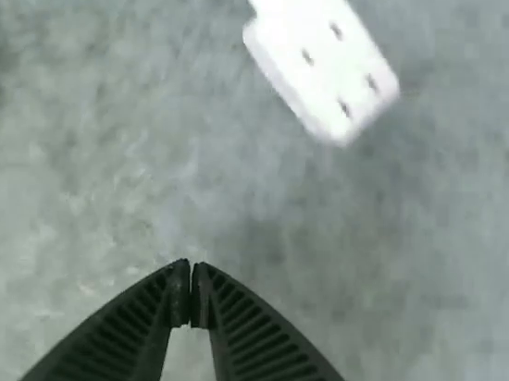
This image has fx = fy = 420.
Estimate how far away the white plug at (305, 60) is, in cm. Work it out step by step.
Actual size: about 3.9 cm
Edge pixels: (273, 84), (360, 21)
Size in pixels = sqrt((360 - 273)^2 + (84 - 21)^2) = 107 px
Depth = focal length * actual size / size in pixels = 420 * 3.9 / 107 = 15.3 cm
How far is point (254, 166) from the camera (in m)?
0.157
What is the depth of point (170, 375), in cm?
17.0
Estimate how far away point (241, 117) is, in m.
0.151
